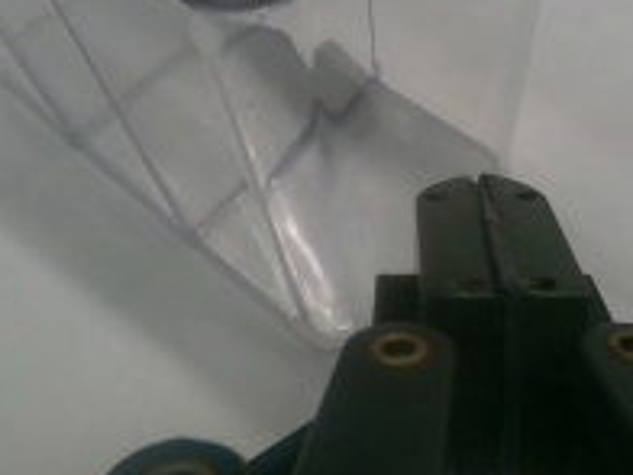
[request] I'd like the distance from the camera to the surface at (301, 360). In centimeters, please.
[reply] Estimated at 13.8 cm.
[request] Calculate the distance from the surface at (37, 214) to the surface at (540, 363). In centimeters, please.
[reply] approx 12.5 cm
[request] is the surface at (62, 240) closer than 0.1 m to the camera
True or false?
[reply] false
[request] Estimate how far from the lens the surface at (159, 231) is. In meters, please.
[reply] The surface at (159, 231) sits about 0.157 m away.
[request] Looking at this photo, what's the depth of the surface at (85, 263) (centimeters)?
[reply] Approximately 15.6 cm.
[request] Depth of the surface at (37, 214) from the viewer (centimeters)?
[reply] 16.4 cm or so.
